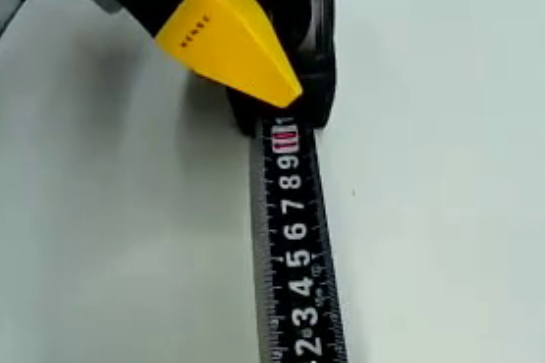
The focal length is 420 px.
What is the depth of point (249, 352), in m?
0.131
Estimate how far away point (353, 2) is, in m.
0.230
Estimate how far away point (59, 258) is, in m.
0.149
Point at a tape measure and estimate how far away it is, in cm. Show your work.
Location: (295, 273)
Edge pixels: (256, 273), (332, 261)
Apparent span = √((332 − 256)² + (273 − 261)²) = 77 px
Physical span ≈ 2.5 cm
Distance = focal length × physical span / apparent span = 420 × 2.5 / 77 = 13.6 cm
